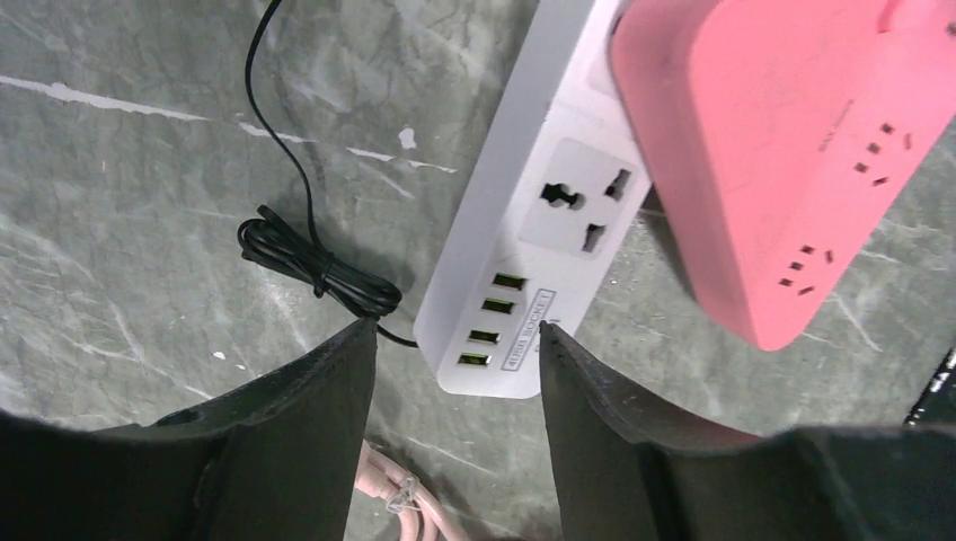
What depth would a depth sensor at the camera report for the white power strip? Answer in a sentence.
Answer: Seen from the camera, the white power strip lies at a depth of 15.3 cm.
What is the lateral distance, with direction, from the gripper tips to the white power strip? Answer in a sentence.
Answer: Centering the tool tip on the white power strip calls for a sideways translation of 3.2 cm to the right.
